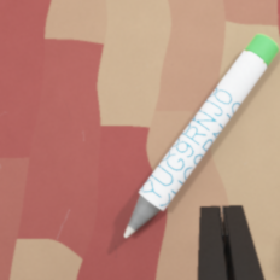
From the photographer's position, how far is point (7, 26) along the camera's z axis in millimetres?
310

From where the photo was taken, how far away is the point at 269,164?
0.265 m

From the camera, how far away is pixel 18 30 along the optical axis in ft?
1.010

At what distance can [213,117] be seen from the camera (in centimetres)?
25.8
